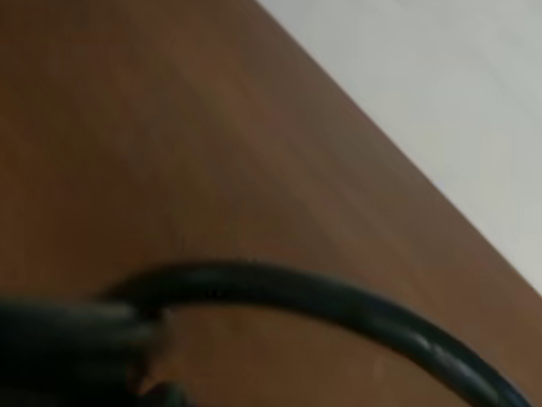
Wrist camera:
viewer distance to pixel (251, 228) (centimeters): 54
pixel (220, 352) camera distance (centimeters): 46
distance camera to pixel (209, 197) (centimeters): 55
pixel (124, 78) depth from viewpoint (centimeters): 60
